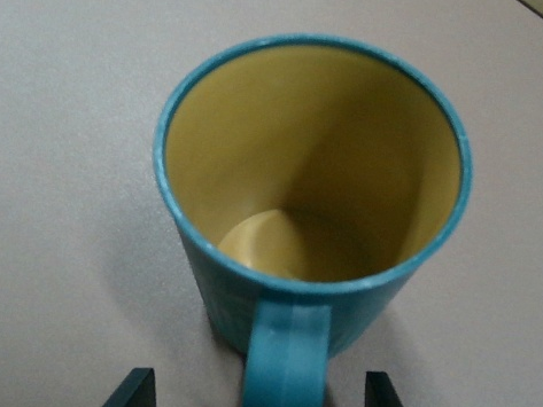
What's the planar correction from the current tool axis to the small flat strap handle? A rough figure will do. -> Right 10 millimetres; up 39 millimetres
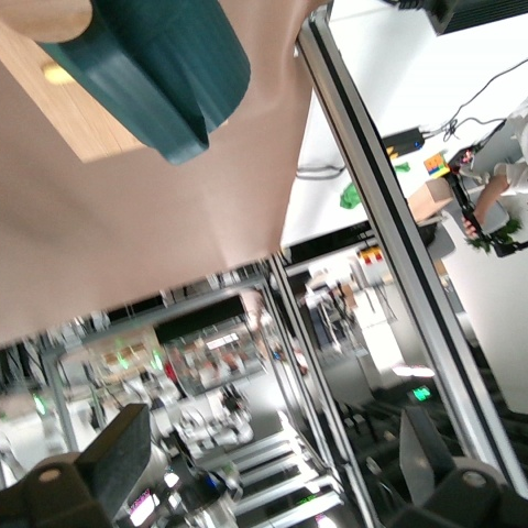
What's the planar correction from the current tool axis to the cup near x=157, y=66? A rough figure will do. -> Left 51 millimetres; up 146 millimetres
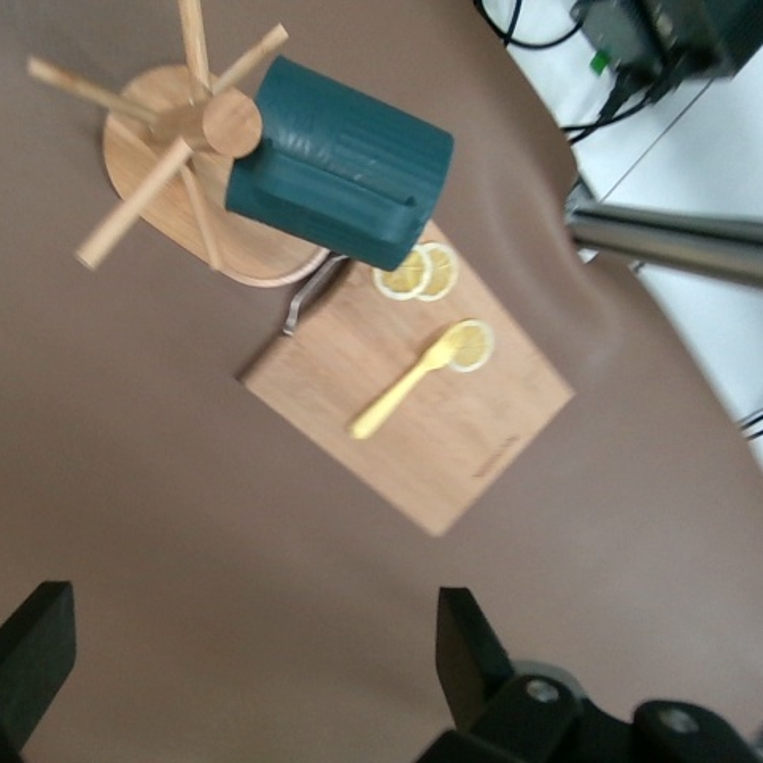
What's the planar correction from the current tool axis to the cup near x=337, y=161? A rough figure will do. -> Right 28 millimetres; up 150 millimetres
